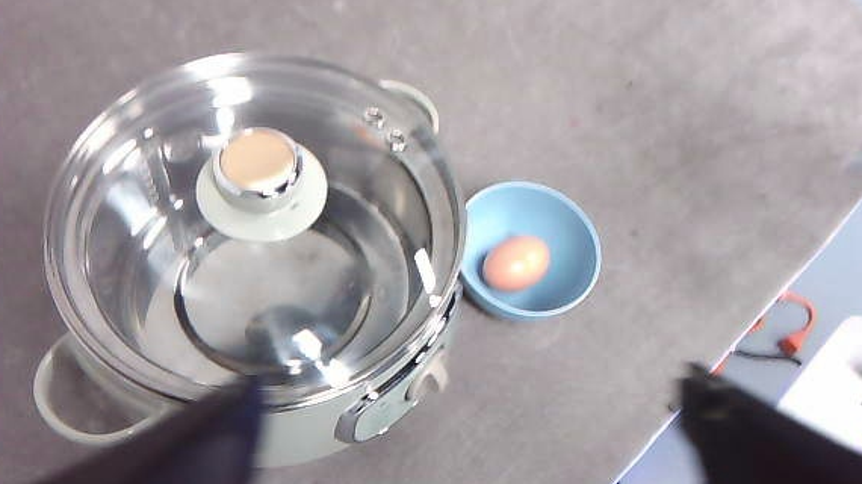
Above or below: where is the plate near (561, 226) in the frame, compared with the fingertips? The plate near (561, 226) appears above the fingertips in the frame.
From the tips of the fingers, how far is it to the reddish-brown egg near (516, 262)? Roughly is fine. Something like 16 in.
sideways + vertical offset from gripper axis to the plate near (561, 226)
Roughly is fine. Move the gripper 3 in right and 4 in down.
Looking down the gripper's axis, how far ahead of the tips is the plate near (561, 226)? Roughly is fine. Around 17 in to go.
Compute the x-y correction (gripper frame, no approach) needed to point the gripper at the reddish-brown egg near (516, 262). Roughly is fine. You'd move 1 in right and 5 in down.
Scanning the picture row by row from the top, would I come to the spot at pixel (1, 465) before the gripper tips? No.
